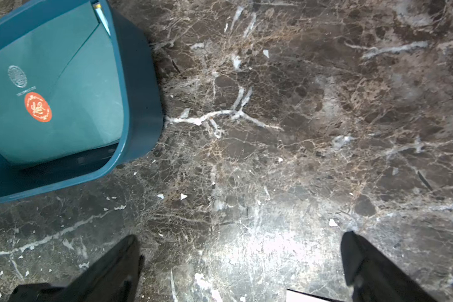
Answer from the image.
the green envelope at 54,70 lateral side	Left.
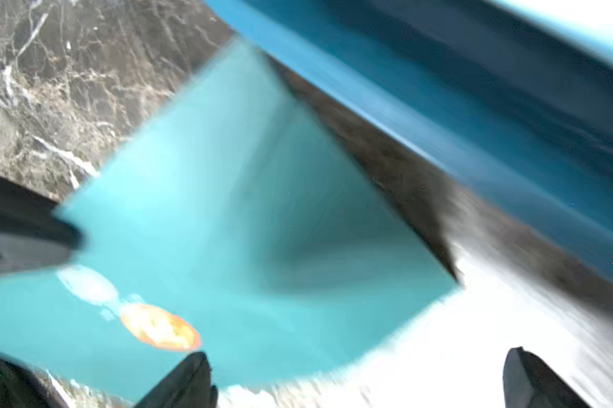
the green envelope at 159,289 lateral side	Left.
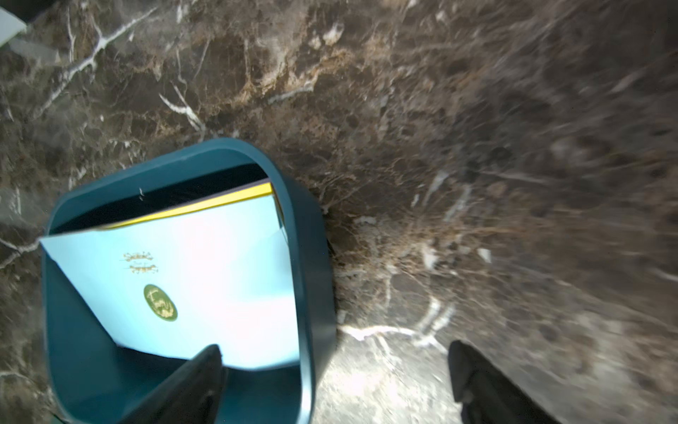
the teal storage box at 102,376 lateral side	Left.
